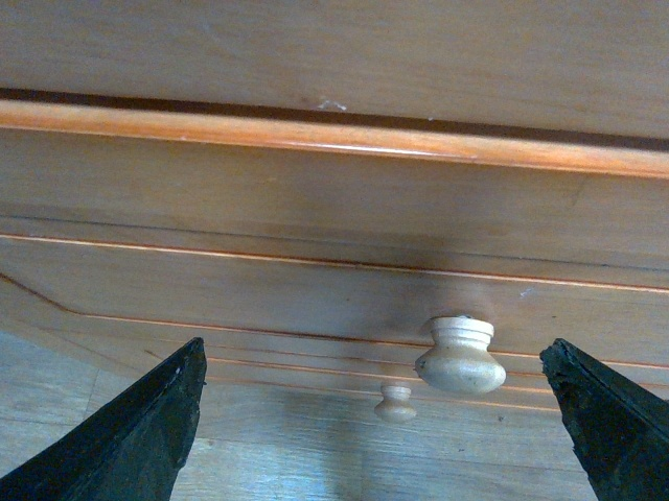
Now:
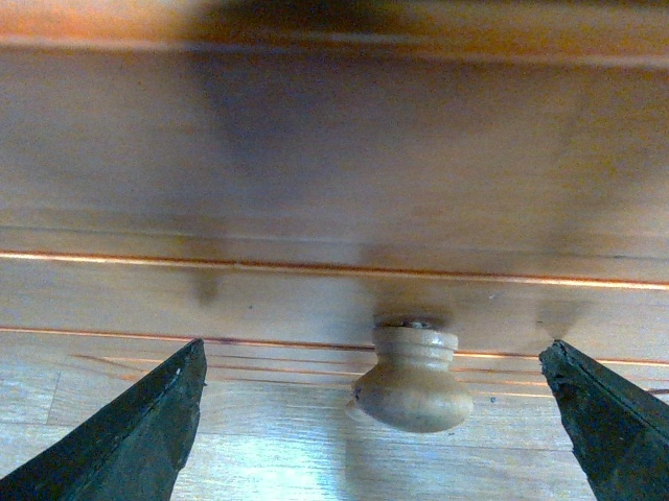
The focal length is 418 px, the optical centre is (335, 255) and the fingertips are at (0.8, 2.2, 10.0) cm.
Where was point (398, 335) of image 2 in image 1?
[452, 322]
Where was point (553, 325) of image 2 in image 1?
[564, 321]
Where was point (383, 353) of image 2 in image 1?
[440, 336]
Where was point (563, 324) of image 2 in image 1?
[572, 320]
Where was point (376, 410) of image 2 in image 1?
[439, 374]
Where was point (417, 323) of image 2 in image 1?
[464, 316]
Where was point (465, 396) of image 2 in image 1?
[501, 367]
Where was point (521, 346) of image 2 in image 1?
[540, 344]
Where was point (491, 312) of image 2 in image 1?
[521, 308]
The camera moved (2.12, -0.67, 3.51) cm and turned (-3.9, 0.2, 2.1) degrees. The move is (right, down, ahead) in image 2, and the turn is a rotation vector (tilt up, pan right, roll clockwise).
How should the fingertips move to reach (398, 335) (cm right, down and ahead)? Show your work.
In image 1: (452, 322)
Lens distortion: small
Without the rotation = (452, 322) rotated by (3.9, -0.2, -2.1) degrees = (451, 289)
Shift in x = 451 - 398 = 53 px
Pixels from centre = 451 - 335 = 116 px
Depth = (focal length · move right - pixels from centre · move ahead) / shift = (418 · 2.12 - 116 · 3.51) / 53 = (886.16 - 407.16) / 53 = 479 / 53 = 9.0 cm
Right of the camera = (x - centre x) · depth / focal length = (398 - 335) · 9.0 / 418 = 1.4 cm
Down from the camera = (y - centre y) · depth / focal length = (335 - 255) · 9.0 / 418 = 1.7 cm
Offset = (right, down, depth) - fingertips = (1.4, 1.7, 9.0) - (0.8, 2.2, 10.0) = (0.6, -0.5, -1.0) cm
If I closed now, would that point be between the fingertips? yes
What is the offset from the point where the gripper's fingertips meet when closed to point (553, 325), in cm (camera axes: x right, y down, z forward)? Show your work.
In image 1: (564, 321)
Lens distortion: small
Without the rotation = (564, 321) rotated by (3.9, -0.2, -2.1) degrees = (562, 284)
Shift in y = 284 - 325 = -41 px
Pixels from centre = 284 - 255 = 29 px
Depth = (focal length · move down - pixels from centre · move ahead) / shift = (418 · (-0.67) - 29 · 3.51) / (-41) = (-280.06 - 101.79) / (-41) = -381.85 / (-41) = 9.3 cm
Right of the camera = (x - centre x) · depth / focal length = (553 - 335) · 9.3 / 418 = 4.9 cm
Down from the camera = (y - centre y) · depth / focal length = (325 - 255) · 9.3 / 418 = 1.6 cm
Offset = (right, down, depth) - fingertips = (4.9, 1.6, 9.3) - (0.8, 2.2, 10.0) = (4.1, -0.6, -0.7) cm
If I closed now, would that point be between the fingertips? maybe
